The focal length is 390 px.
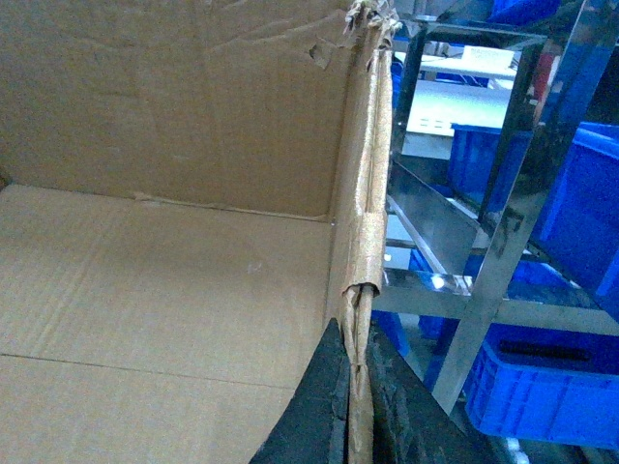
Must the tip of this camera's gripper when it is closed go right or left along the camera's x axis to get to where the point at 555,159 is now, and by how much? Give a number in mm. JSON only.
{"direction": "right", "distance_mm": 221}

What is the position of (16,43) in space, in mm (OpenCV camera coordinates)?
(-173, -114, 225)

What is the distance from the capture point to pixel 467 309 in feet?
1.448

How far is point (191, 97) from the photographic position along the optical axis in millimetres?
242

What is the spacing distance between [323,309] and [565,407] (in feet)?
2.242

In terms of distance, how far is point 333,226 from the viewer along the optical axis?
1.043 feet

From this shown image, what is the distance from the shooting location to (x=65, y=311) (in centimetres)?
27.1

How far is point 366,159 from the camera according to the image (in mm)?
122

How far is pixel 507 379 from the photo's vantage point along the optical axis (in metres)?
0.679

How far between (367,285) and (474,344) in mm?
434

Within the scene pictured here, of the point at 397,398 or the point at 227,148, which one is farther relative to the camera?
the point at 227,148

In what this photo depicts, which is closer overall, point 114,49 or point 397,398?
point 397,398

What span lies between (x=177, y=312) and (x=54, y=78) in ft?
0.557

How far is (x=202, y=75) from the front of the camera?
229 mm

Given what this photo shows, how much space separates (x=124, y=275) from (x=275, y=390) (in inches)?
5.69

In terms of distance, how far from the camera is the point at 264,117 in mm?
249

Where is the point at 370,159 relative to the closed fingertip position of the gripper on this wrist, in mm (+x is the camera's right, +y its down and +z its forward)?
(8, -48, 20)

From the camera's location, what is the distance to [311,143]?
26.2 centimetres

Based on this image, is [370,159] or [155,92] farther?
[155,92]

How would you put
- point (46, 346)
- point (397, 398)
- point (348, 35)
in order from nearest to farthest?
1. point (397, 398)
2. point (348, 35)
3. point (46, 346)

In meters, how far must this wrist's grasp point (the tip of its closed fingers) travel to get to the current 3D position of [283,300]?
0.188

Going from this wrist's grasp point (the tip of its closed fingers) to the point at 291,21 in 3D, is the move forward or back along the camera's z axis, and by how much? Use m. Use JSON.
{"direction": "forward", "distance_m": 0.098}

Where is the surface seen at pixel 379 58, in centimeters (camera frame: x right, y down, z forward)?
(2.5, -7.2, 15.3)

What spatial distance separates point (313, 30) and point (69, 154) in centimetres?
21.7

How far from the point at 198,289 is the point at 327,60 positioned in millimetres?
182

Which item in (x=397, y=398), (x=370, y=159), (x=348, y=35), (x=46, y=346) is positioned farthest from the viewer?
(x=46, y=346)

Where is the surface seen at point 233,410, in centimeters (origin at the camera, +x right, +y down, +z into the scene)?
(-5.0, 10.5, 23.7)
